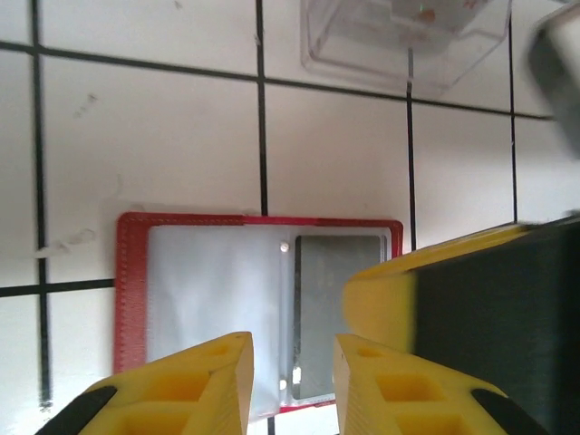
please estimate depth for the spot at (545, 381)
Tell me briefly. Roughly 84 mm from the viewpoint.
Estimate the distance between the camera and the spot at (479, 81). Tell me briefly. About 254 mm from the camera.
How far do you reckon the spot at (479, 81) is from the spot at (302, 30)? Tell me briefly. They're about 141 mm apart.
